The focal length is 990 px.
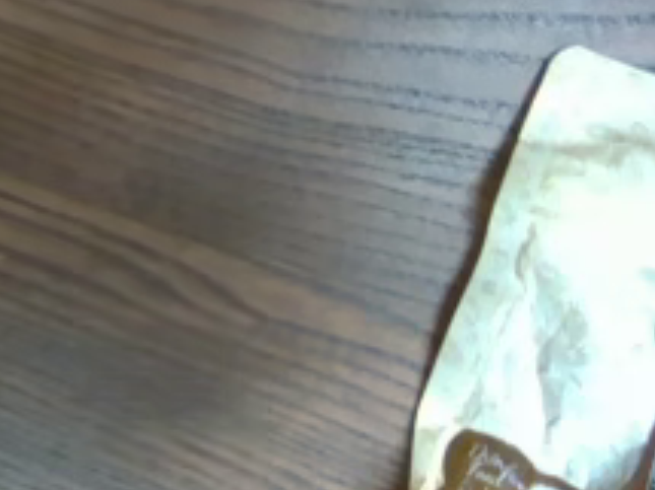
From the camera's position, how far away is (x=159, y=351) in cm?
27.5

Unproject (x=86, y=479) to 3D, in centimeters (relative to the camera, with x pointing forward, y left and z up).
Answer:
(28.0, 6.9, -6.8)

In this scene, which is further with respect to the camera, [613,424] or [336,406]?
[336,406]

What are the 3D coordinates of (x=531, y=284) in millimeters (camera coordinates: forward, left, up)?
(264, -48, -10)

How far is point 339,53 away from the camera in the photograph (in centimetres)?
26.5

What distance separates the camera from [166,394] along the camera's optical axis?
277 mm

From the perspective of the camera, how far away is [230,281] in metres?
0.273

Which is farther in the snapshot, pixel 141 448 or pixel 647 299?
pixel 141 448

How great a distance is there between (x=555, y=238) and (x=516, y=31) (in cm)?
5.3

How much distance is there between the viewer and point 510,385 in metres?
0.270

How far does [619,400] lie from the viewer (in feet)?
0.852

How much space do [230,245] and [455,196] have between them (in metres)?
0.060

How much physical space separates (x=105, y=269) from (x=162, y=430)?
49mm

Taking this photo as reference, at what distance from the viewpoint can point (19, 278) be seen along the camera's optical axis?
26.8 centimetres

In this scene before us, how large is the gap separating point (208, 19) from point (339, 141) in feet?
0.154

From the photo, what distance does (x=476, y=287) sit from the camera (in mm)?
270

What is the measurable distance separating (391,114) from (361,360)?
0.219 ft

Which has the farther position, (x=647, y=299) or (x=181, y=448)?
(x=181, y=448)

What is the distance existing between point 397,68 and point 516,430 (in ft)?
0.319

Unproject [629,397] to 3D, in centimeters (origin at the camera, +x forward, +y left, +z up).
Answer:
(25.9, -6.9, -3.6)

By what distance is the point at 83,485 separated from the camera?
0.920 feet
